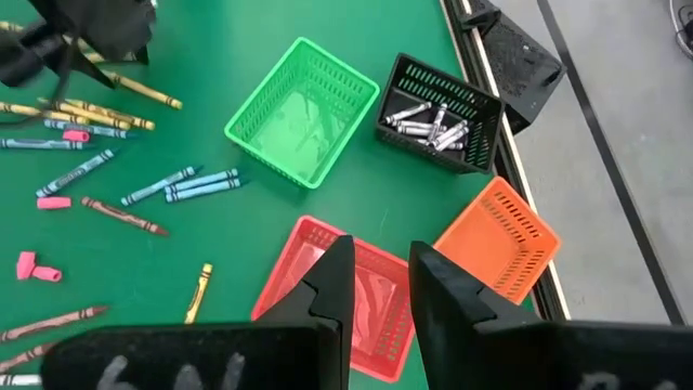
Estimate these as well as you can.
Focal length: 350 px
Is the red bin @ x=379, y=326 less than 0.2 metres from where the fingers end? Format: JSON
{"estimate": false}
